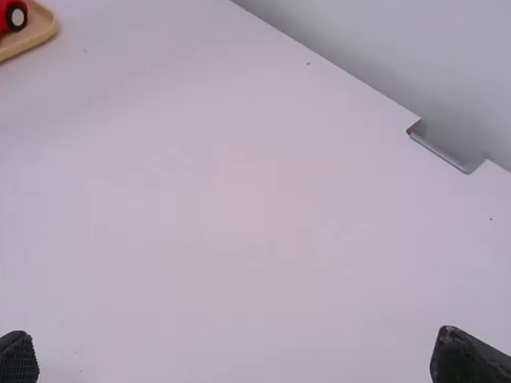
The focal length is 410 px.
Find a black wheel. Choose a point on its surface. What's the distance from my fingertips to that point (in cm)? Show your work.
Where the fingertips would meet: pixel (233, 352), depth ≈ 9.5 cm
Black wheel: pixel (17, 13), depth ≈ 43.6 cm
Forward = object depth − fingertip depth = 43.6 − 9.5 = 34.1 cm
Right of the fingertips ≈ -22.8 cm
Down from the fingertips ≈ -23.6 cm
Total distance = √(forward² + right² + down²) = √(34.1² + (-22.8)² + (-23.6)²) = 47.3 cm
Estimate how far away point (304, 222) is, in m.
0.307
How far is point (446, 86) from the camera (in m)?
0.374
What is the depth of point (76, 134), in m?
0.356
